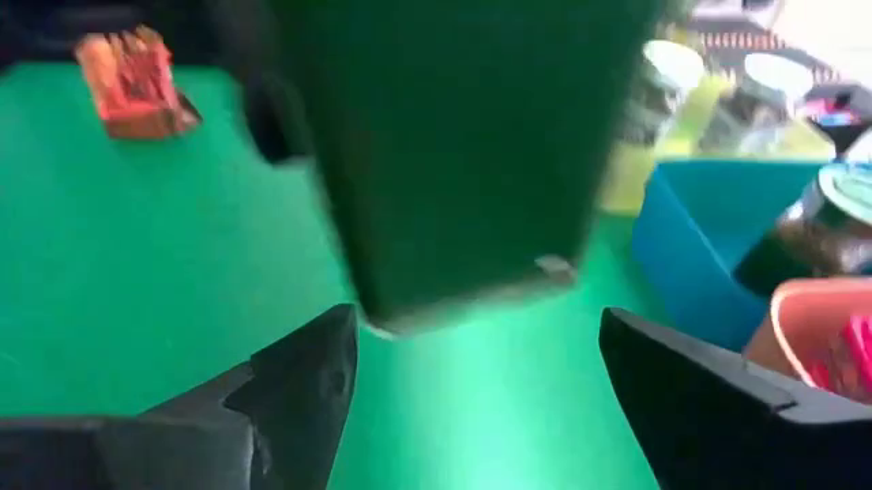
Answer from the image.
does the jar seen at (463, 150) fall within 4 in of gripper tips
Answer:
Yes.
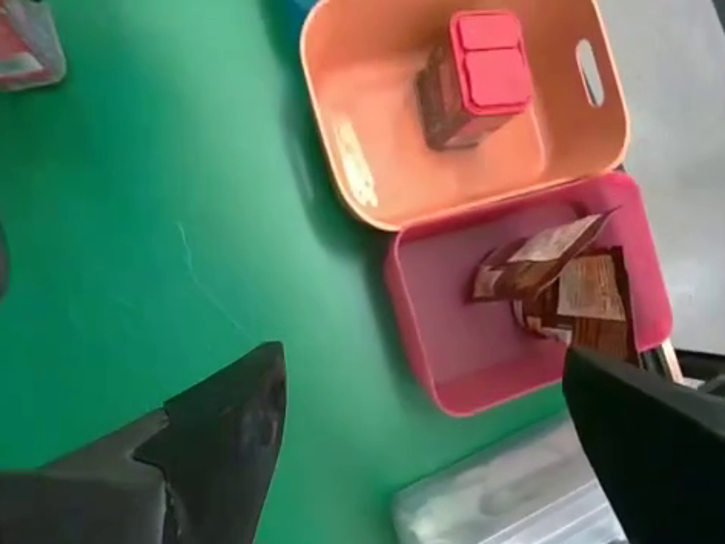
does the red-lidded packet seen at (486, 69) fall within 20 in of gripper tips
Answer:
Yes.
